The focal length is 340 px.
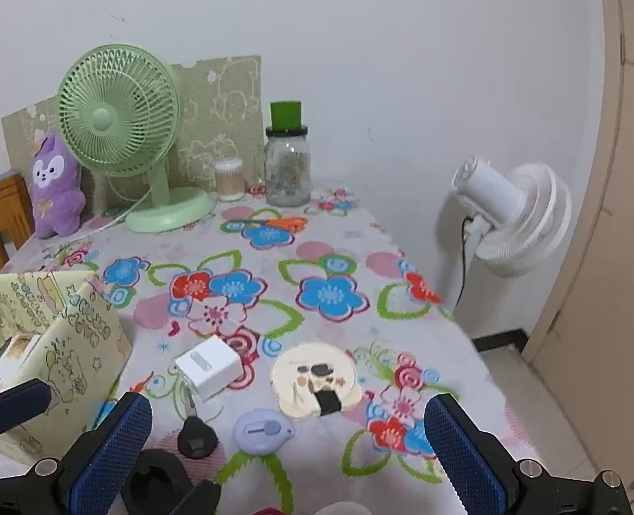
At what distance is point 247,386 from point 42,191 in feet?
1.902

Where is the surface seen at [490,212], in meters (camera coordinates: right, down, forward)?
(0.380, -0.108, 0.664)

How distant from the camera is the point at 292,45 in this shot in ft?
1.885

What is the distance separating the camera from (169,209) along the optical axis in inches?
21.66

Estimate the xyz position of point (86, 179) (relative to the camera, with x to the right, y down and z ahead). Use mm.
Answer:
(-493, -188, 591)

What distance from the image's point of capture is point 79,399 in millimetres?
192

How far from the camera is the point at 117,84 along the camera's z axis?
0.354 meters

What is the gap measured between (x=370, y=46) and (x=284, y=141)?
0.312 m

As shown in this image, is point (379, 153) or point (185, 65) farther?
point (379, 153)

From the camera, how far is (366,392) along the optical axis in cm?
26.3

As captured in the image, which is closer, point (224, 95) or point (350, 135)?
point (224, 95)

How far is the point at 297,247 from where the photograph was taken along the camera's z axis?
468 mm

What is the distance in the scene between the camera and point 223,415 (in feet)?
0.776

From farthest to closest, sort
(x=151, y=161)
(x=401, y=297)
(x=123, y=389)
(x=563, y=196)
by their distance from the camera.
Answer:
(x=563, y=196) → (x=151, y=161) → (x=401, y=297) → (x=123, y=389)

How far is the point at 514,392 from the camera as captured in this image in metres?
1.073

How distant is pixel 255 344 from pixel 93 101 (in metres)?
0.404

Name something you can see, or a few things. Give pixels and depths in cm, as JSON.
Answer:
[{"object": "green fan", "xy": [121, 114], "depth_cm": 37.8}, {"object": "black key", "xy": [196, 439], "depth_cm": 20.9}, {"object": "white charger cube", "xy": [211, 367], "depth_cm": 25.0}, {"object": "table", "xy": [333, 255], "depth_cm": 45.3}, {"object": "yellow fabric box", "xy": [17, 326], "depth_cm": 25.9}, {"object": "lilac disc", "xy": [262, 432], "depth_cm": 21.7}]

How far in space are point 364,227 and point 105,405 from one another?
43.5cm
